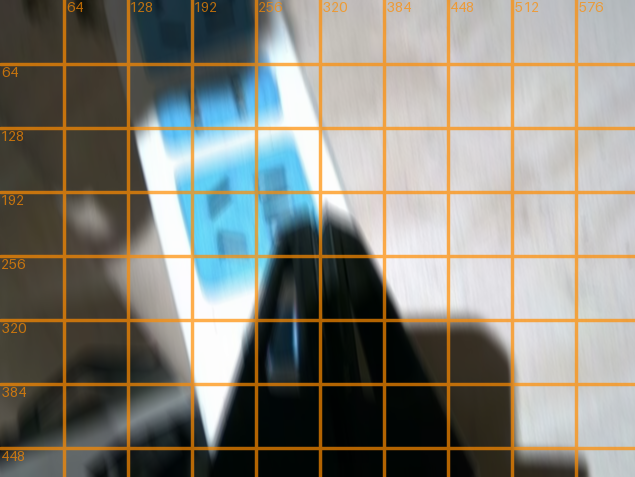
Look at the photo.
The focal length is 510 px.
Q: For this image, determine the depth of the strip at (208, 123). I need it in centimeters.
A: Looks like 13.0 cm.
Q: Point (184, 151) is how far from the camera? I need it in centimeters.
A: It's about 13.0 cm away.
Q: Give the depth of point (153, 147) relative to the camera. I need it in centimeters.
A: Somewhere near 13.1 cm.
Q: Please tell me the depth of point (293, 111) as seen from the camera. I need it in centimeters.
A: Depth: 12.9 cm.
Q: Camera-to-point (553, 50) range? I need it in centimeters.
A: 12.5 cm from the camera.
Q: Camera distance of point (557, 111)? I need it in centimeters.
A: 13.2 cm or so.
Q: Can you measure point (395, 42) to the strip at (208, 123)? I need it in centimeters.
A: The distance is about 5.2 cm.
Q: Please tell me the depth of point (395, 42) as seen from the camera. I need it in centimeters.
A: Roughly 13.2 cm.
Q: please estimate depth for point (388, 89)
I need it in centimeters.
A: Maybe 13.7 cm.
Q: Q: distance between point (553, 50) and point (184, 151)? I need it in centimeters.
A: That's roughly 9.3 cm.
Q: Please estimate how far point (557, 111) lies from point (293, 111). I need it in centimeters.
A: Approximately 6.6 cm.
